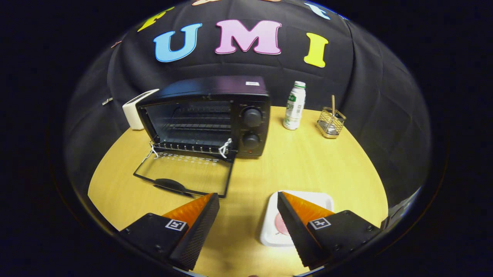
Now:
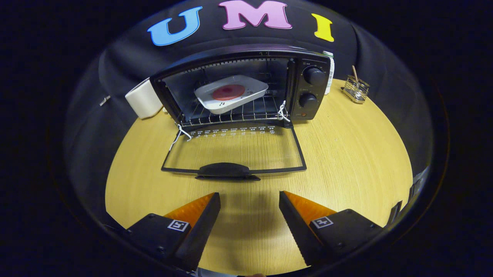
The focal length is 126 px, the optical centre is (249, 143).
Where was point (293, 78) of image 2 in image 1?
[234, 118]
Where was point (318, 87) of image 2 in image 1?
[258, 127]
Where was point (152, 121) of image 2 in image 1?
[140, 133]
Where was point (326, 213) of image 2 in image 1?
on the gripper
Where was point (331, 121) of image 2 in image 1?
[285, 158]
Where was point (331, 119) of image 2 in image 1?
[287, 155]
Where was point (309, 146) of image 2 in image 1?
[249, 179]
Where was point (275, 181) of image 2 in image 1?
hidden
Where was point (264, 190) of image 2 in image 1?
hidden
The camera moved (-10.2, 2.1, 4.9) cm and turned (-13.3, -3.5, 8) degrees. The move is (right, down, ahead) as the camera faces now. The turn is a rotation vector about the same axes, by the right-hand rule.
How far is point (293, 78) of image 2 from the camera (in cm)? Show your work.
Same point in image 1: (234, 118)
Lens distortion: too large to triangulate
Depth ≈ 17.3 cm
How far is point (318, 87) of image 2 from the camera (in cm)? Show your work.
Same point in image 1: (258, 127)
Lens distortion: too large to triangulate
Depth ≈ 17.9 cm
